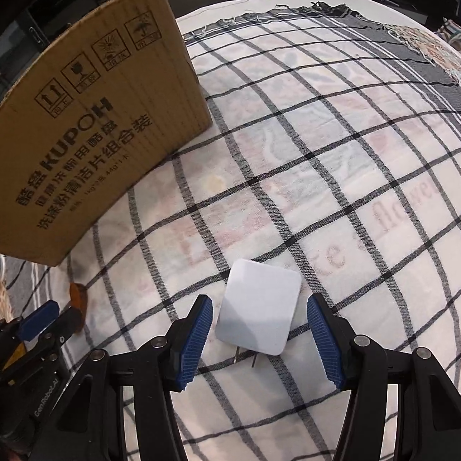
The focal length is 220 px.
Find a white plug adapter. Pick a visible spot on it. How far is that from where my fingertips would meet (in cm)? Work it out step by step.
Where the fingertips would meet: at (260, 302), depth ≈ 12.9 cm
White plug adapter: at (260, 310), depth ≈ 12.8 cm
Forward = object depth − fingertip depth = 12.8 − 12.9 = -0.1 cm
Right of the fingertips ≈ 0.0 cm
Down from the fingertips ≈ 0.4 cm
Straight-line distance = √(forward² + right² + down²) = √((-0.1)² + 0.0² + 0.4²) = 0.4 cm
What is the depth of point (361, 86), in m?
0.188
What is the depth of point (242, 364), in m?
0.141
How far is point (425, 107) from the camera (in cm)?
17.8
